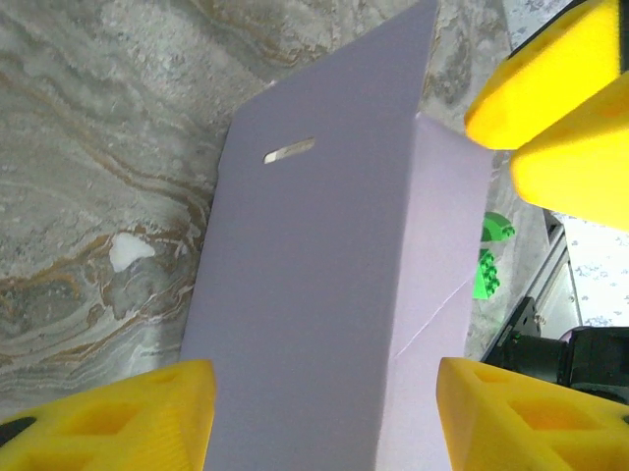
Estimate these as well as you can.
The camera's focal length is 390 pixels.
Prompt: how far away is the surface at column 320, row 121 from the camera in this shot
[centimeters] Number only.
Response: 16.5

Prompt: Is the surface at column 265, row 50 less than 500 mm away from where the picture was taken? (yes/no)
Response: yes

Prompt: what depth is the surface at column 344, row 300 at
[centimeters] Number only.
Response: 13.0

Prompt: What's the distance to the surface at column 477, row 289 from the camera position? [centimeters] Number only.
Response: 43.1

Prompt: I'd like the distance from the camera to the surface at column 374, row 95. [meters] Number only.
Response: 0.144

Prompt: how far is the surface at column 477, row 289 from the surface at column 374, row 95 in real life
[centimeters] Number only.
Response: 34.6

